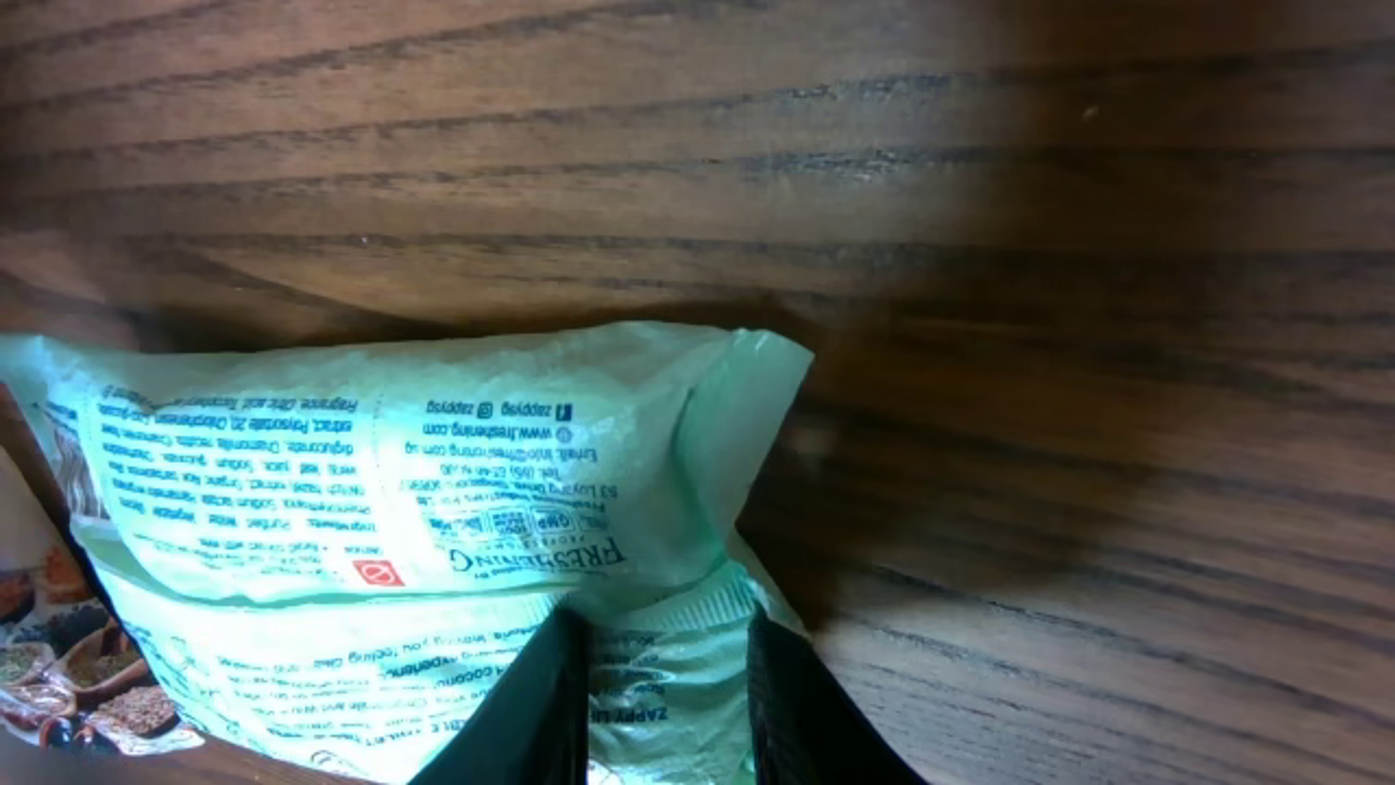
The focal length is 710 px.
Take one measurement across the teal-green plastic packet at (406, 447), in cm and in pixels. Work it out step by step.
Real size ~ 3.1 cm
Endpoints: (405, 343), (408, 592)
Size in pixels = sqrt((408 - 405)**2 + (592 - 343)**2) = 249 px
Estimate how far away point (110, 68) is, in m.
0.10
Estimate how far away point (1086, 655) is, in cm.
8.5
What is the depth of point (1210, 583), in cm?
7.5
